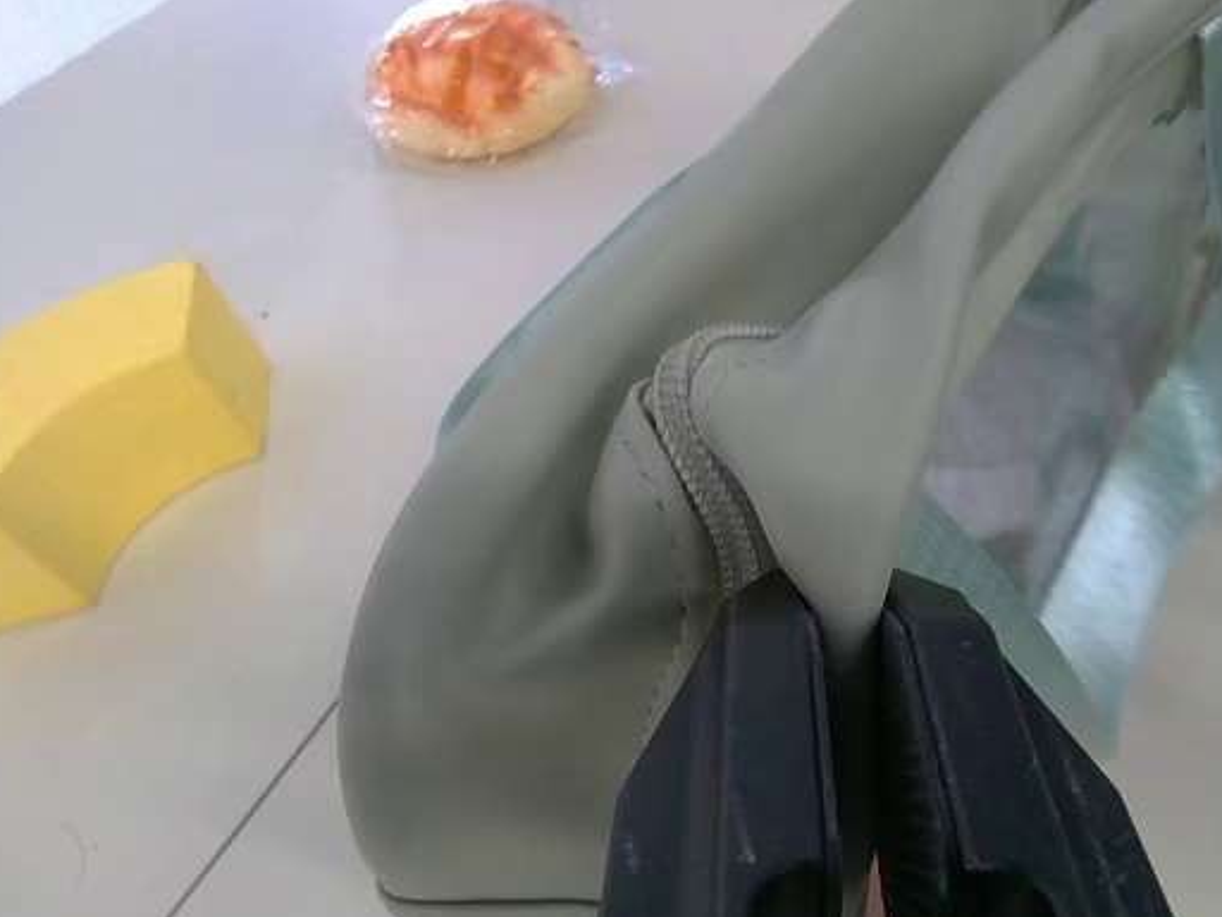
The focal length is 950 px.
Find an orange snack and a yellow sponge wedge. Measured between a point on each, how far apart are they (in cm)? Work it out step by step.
Orange snack: at (478, 77), depth ≈ 38.5 cm
Yellow sponge wedge: at (130, 392), depth ≈ 27.8 cm
Gap across the image ≈ 16.4 cm
Depth gap = 38.5 − 27.8 = 10.7 cm
Distance = √(gap across the image² + depth gap²) = √(16.4² + 10.7²) = 19.6 cm
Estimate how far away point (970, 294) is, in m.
0.093
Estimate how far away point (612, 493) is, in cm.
9.6
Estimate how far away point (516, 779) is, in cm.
10.7
